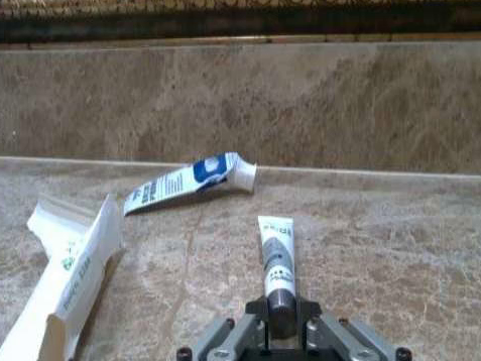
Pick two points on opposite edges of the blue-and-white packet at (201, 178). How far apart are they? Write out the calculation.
True size ≈ 14.5 cm
Opposite edges: (132, 191), (256, 169)
Size in pixels = √((256 - 132)² + (191 - 169)²) = 126 px
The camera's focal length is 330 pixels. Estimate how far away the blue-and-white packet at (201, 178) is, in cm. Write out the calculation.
Depth = focal length × true size / size in pixels = 330 × 14.5 / 126 = 38.0 cm
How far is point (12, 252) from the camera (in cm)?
31.0
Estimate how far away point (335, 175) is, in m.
0.425
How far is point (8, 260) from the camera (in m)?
0.300
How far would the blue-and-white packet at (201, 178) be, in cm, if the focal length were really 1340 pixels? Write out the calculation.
Depth = focal length × true size / size in pixels = 1340 × 14.5 / 126 = 154.2 cm
